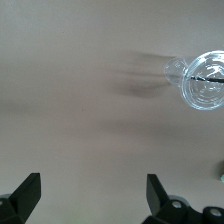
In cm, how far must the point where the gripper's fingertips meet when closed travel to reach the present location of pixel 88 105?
29.2

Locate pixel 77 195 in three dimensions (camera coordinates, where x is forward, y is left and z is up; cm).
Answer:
(53.7, 10.3, -25.2)

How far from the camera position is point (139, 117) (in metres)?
0.464

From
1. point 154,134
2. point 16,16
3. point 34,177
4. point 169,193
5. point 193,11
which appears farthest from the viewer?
point 169,193

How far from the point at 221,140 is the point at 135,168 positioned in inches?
9.94

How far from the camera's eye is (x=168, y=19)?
1.282ft

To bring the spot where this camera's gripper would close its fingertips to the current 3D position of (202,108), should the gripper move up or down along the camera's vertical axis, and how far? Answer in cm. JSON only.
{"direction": "up", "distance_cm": 6.7}

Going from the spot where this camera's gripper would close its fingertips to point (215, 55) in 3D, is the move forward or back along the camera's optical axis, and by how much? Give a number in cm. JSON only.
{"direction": "forward", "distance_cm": 12.3}

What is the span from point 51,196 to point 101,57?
424mm

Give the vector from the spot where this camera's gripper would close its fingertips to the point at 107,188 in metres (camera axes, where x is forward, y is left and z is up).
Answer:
(0.371, -0.001, -0.167)

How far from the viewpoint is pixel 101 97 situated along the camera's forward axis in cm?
43.7

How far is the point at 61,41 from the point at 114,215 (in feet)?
1.757

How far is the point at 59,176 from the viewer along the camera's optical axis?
1.663ft

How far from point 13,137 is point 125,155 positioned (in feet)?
0.979

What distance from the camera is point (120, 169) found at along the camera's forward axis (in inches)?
20.29

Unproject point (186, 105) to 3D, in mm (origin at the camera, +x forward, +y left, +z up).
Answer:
(463, -190, 17)

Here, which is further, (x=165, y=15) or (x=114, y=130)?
(x=114, y=130)

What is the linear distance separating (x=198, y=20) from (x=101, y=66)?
0.234 meters

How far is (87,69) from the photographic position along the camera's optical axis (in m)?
0.412

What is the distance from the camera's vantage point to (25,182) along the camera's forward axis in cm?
12.9

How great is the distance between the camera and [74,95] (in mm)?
430

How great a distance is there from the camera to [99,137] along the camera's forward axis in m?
0.474

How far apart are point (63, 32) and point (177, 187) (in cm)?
53.5

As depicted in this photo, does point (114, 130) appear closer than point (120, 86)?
No

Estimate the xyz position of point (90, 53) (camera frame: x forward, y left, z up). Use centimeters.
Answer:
(40.1, 4.7, 13.0)

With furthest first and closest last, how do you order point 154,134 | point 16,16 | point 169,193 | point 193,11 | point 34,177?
point 169,193 > point 154,134 > point 193,11 > point 16,16 > point 34,177

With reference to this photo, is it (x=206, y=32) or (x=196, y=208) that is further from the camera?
(x=196, y=208)
